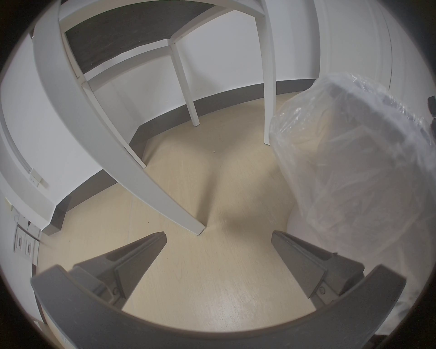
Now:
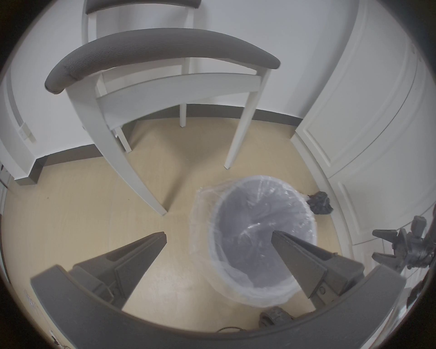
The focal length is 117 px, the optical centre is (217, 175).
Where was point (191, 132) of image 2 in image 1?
[208, 126]
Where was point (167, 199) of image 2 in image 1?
[202, 207]
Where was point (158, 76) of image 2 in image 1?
[153, 82]
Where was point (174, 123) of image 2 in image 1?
[186, 125]
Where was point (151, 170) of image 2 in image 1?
[171, 178]
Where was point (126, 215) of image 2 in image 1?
hidden
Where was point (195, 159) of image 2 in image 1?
[224, 148]
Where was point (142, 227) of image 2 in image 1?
[172, 259]
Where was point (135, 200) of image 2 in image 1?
[157, 220]
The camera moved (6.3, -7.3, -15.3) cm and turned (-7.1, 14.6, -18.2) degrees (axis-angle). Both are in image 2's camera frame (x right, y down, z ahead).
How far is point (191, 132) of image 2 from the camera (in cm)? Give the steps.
In image 1: (208, 126)
Lens distortion: small
Corrected for the turn = (208, 126) rotated by (7.1, -14.6, 18.2) degrees = (196, 100)
Parallax in y = 100 − 132 = -32 px
Pixels from centre = 100 − 175 = -75 px
Depth = (focal length × move down − pixels from centre × move ahead) ÷ parallax = (117 × (-7.3) − (-75) × (-15.3)) ÷ (-32) = (-854.1 − 1147.5) ÷ (-32) = -2001.6 ÷ (-32) = 62.5 cm
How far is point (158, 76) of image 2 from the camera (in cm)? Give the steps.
In image 1: (153, 82)
Lens distortion: too large to triangulate
Estimated depth ≈ 45.0 cm
